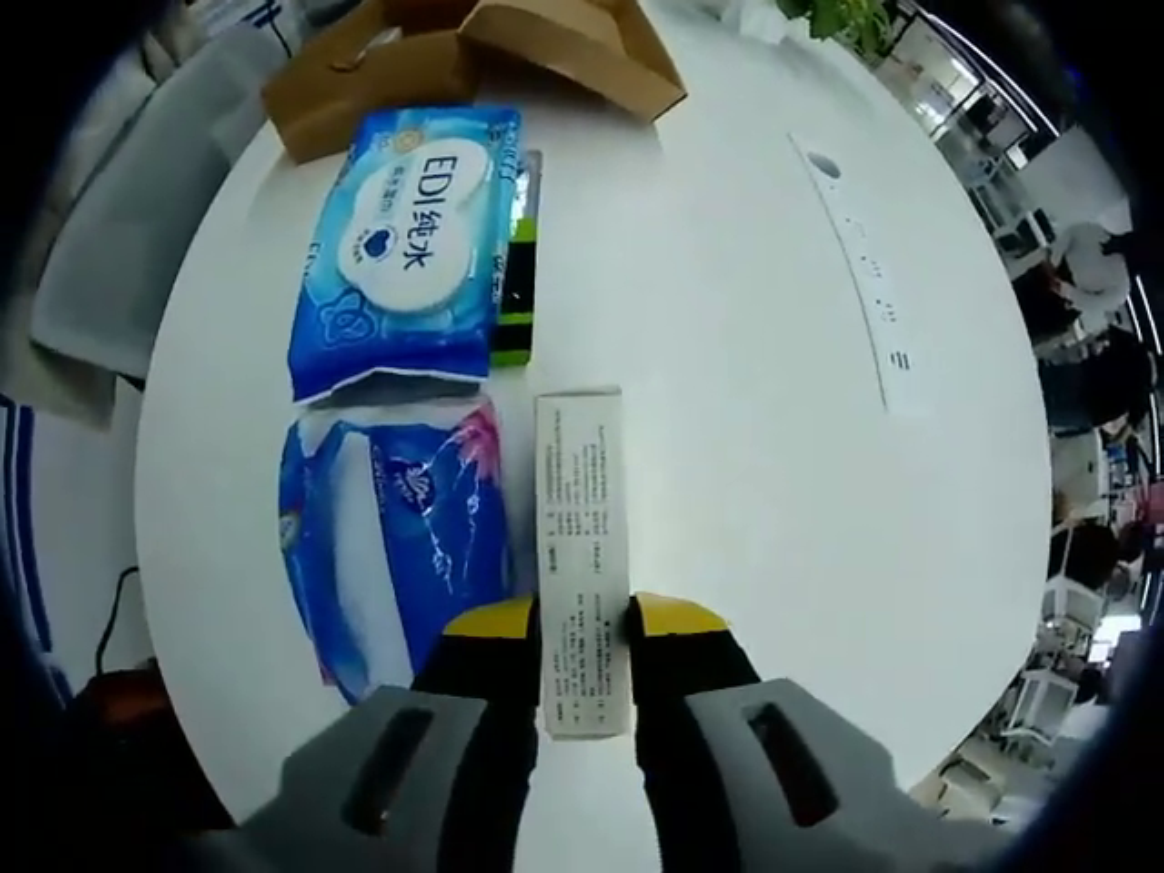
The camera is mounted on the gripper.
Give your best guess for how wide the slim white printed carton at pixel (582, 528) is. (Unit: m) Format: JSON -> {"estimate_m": 0.028}
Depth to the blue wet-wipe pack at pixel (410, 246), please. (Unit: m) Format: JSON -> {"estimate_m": 0.150}
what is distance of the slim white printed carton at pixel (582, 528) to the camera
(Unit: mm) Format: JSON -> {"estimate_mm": 117}
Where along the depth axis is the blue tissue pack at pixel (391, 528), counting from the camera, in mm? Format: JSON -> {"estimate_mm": 110}
